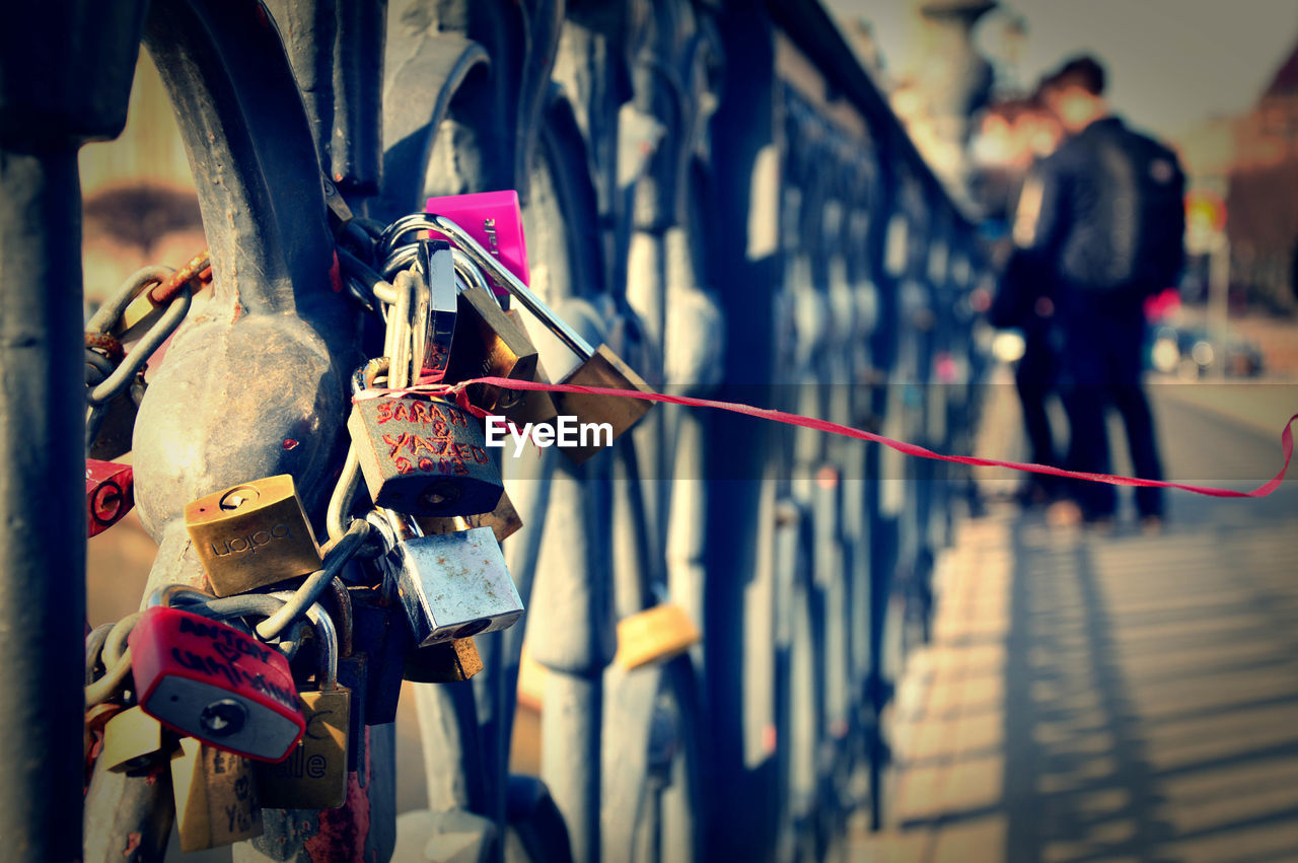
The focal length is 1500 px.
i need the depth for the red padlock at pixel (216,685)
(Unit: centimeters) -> approximately 42.5 cm
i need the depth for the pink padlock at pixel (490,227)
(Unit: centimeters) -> approximately 58.6 cm
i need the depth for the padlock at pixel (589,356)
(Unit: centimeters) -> approximately 55.5 cm
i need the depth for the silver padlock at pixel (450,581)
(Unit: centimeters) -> approximately 49.5 cm
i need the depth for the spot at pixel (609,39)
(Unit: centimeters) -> approximately 83.9 cm
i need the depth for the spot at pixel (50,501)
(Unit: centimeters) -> approximately 42.2 cm
